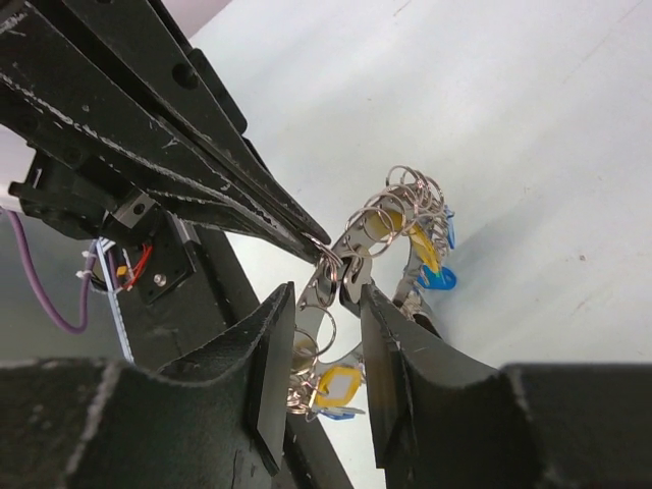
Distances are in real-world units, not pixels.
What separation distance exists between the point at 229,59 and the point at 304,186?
0.842 feet

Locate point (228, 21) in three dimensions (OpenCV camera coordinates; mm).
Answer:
(-150, -331, 580)

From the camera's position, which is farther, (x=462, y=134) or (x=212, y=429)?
(x=462, y=134)

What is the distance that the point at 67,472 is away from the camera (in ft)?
0.096

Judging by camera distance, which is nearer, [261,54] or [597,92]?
[597,92]

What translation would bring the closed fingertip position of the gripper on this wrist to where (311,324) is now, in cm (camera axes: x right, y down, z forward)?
(-0.8, 1.8, 2.9)

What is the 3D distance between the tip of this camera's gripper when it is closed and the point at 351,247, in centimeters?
3.5

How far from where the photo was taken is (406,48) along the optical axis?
1.440ft

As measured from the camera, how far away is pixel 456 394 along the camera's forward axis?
4.3 cm

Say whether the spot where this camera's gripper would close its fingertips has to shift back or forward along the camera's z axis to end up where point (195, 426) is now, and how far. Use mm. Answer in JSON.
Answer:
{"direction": "back", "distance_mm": 101}

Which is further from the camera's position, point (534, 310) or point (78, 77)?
point (534, 310)

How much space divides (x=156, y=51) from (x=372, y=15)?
0.415 meters

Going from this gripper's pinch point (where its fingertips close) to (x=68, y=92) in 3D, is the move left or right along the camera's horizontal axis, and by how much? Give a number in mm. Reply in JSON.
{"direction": "left", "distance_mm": 82}

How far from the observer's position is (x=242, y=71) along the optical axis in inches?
20.90

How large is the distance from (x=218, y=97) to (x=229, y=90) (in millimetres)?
380

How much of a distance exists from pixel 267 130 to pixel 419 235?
0.335 metres

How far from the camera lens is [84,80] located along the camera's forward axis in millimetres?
127

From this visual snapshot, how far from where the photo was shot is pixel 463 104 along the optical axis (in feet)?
1.280

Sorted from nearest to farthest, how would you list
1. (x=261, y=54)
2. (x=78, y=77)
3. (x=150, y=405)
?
(x=150, y=405) < (x=78, y=77) < (x=261, y=54)

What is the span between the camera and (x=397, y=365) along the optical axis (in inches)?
2.99

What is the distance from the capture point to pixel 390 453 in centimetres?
7.6

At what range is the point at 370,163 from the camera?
408mm

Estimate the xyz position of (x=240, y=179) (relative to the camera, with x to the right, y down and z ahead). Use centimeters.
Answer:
(-3.5, -2.6, 15.4)

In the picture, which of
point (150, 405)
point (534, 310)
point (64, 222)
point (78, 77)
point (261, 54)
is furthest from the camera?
point (261, 54)

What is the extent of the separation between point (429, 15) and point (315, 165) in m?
0.213

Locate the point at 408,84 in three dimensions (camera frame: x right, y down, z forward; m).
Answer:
(0.082, -0.174, 0.423)

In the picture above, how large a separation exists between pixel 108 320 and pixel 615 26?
610mm
